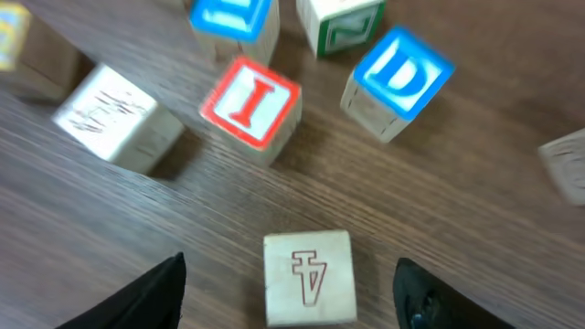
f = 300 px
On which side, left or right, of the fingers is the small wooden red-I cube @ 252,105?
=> left
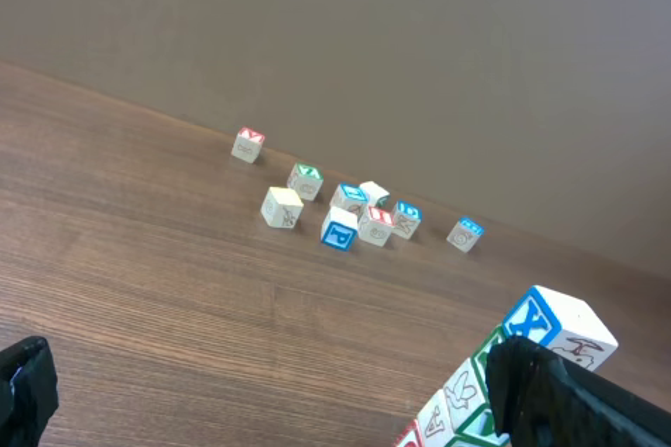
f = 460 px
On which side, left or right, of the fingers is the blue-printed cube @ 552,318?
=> right
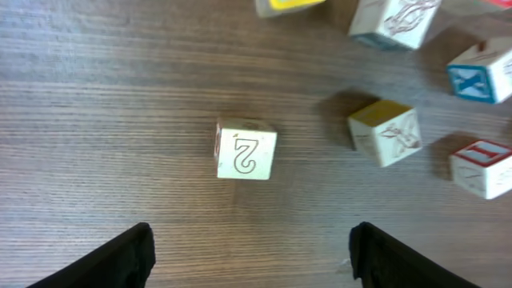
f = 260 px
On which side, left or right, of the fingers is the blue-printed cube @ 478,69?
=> right
